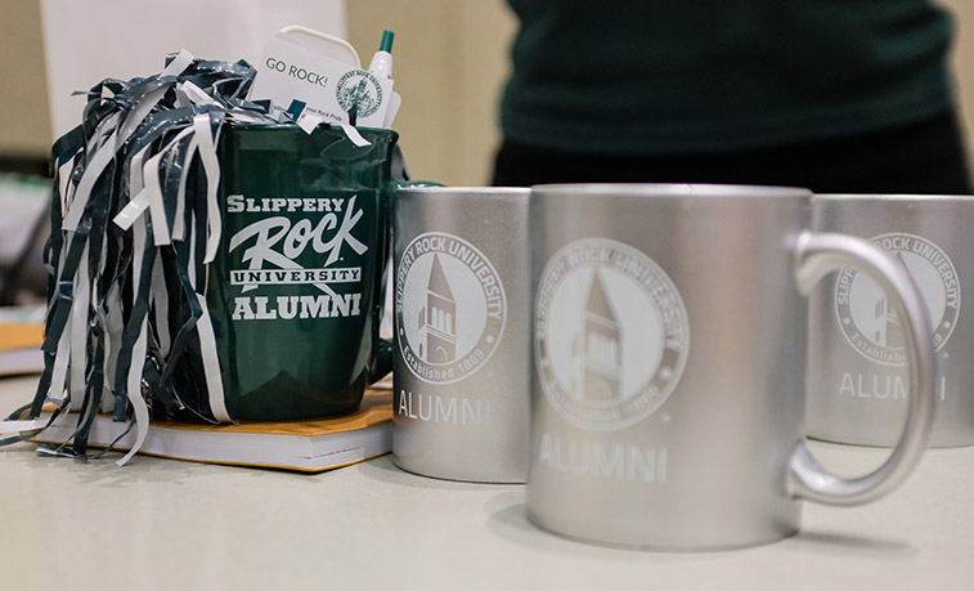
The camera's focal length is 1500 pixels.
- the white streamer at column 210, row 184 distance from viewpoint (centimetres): 53
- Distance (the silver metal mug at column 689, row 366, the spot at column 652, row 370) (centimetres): 1
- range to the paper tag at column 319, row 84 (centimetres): 56
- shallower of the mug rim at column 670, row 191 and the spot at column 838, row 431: mug rim at column 670, row 191
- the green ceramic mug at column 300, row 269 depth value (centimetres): 54
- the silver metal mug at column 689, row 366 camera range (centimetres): 44
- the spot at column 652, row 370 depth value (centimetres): 44
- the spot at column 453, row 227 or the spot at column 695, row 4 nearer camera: spot at column 453, row 227
